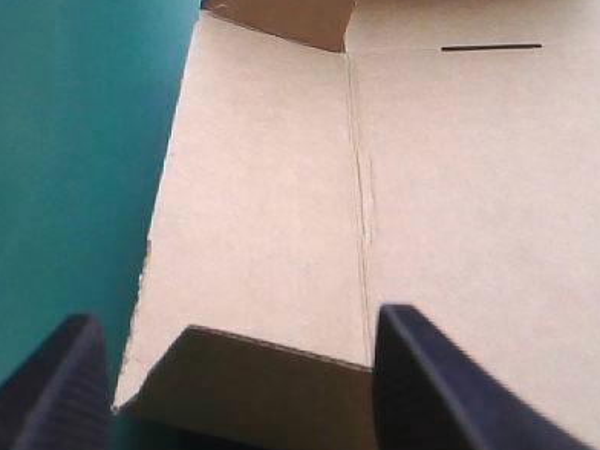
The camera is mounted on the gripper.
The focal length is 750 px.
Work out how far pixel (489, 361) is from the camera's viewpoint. About 12.6 inches
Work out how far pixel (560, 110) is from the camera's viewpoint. About 17.1 inches
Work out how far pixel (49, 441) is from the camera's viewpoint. About 3.4 inches
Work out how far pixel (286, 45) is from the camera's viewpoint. About 19.3 inches
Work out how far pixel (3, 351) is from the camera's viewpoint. About 12.8 inches
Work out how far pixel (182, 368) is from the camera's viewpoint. About 9.8 inches
